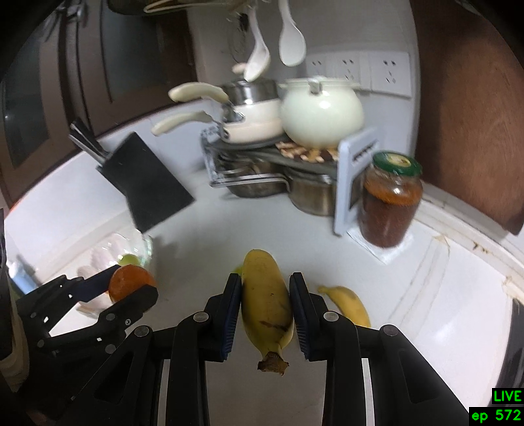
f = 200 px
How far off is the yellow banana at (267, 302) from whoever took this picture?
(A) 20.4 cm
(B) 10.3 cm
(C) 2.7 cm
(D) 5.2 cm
(B) 10.3 cm
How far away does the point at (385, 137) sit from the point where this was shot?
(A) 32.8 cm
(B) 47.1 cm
(A) 32.8 cm
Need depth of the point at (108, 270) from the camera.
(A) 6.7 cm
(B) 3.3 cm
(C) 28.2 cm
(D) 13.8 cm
(D) 13.8 cm
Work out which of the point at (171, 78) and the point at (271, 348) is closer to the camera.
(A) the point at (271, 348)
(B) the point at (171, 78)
(A) the point at (271, 348)
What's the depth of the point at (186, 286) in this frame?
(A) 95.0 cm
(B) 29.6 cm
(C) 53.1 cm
(B) 29.6 cm
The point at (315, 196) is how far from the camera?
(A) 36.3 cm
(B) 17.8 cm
(A) 36.3 cm
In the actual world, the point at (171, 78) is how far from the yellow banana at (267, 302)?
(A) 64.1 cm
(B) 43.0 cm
(A) 64.1 cm
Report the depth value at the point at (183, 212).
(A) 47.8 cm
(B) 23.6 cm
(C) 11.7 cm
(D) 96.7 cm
(A) 47.8 cm
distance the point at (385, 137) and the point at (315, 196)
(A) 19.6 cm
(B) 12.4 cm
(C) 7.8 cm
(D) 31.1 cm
(A) 19.6 cm
